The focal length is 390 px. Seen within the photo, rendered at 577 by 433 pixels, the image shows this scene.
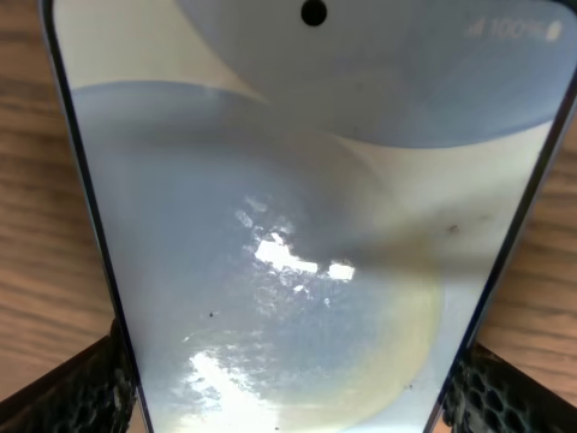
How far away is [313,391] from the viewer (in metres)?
0.093

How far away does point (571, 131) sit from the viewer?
6.4cm

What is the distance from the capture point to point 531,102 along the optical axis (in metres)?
0.061

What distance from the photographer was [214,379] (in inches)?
3.67

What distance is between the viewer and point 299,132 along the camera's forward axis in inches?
2.48

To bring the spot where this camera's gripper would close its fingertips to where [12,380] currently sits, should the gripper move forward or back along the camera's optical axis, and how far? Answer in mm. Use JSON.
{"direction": "forward", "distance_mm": 28}

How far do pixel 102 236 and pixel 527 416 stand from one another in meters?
0.082

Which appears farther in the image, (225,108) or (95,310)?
(95,310)

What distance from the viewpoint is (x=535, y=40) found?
56mm

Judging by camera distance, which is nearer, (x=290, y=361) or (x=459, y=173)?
(x=459, y=173)

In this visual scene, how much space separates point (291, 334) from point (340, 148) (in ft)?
0.141

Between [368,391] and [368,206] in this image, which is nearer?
[368,206]

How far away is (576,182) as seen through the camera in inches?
2.71

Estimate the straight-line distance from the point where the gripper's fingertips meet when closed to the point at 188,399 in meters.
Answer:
0.029

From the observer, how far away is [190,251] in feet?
0.247

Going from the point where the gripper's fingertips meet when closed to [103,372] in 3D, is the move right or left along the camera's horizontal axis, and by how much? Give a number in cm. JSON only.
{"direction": "left", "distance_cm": 3.9}

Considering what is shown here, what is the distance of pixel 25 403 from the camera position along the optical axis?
0.202 feet

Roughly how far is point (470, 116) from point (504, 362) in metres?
0.049

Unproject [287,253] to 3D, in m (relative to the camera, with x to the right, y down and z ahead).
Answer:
(0.000, 0.007, 0.074)

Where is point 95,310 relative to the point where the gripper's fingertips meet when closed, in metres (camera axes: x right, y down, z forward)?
(-0.051, -0.010, 0.006)

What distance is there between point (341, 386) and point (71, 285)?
7.0 centimetres

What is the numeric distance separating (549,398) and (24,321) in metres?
0.123

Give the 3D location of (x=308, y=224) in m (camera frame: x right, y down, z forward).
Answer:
(0.004, 0.001, 0.071)

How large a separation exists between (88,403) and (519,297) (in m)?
0.091

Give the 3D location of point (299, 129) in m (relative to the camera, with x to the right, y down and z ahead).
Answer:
(0.002, -0.014, 0.063)
